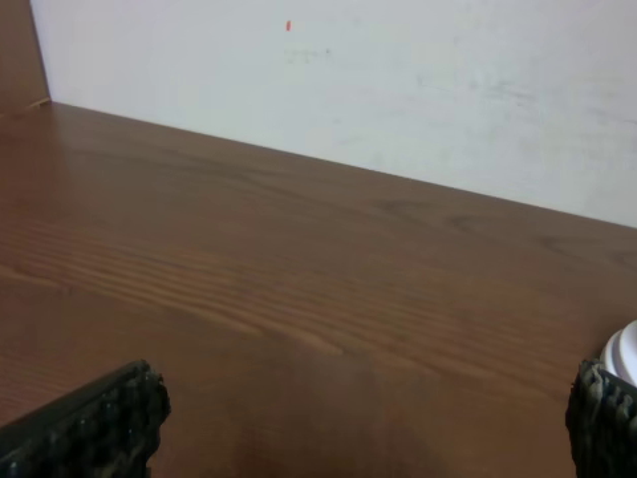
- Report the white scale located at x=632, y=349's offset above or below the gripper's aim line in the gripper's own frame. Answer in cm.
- down by 14.0 cm
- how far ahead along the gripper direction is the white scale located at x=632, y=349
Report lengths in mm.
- approx. 178 mm
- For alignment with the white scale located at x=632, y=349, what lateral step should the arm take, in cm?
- right by 19.2 cm
